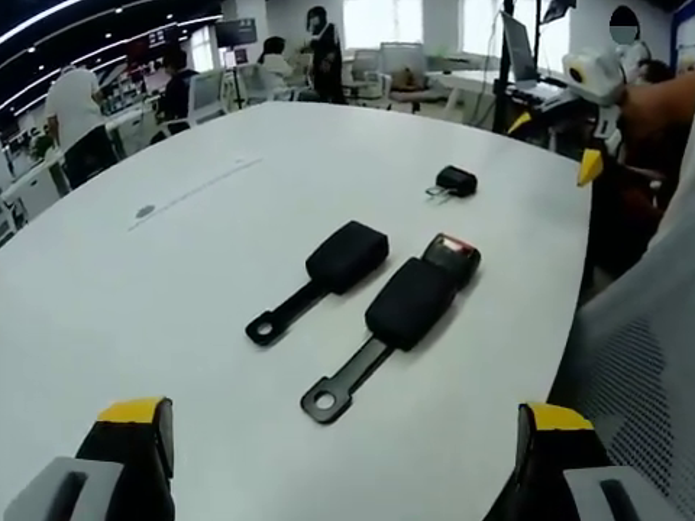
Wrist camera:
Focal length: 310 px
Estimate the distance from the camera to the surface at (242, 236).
0.349 m.
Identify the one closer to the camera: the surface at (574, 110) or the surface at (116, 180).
The surface at (574, 110).
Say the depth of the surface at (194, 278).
0.297 m.
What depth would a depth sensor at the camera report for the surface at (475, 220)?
0.356 m.
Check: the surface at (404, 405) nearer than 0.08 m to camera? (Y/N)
N.
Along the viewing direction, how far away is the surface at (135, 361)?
0.216 m.
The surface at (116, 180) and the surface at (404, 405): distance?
0.770 m.
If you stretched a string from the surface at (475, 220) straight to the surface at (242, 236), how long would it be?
0.286 m.
